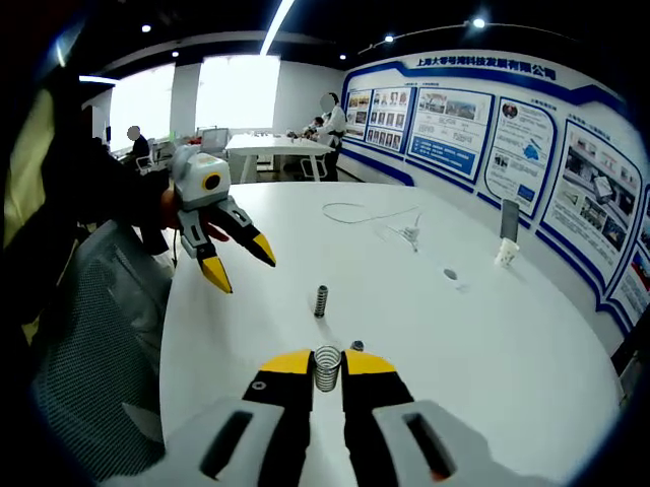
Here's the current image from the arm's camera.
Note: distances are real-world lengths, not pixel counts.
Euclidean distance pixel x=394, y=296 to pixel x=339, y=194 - 54.4 cm
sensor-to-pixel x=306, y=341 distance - 27.9 cm
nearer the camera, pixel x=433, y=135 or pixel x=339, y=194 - pixel x=339, y=194
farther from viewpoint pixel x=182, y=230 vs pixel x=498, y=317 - pixel x=498, y=317
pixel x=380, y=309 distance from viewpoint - 34.6 cm
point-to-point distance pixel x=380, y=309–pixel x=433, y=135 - 263.8 cm
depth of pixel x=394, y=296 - 37.7 cm
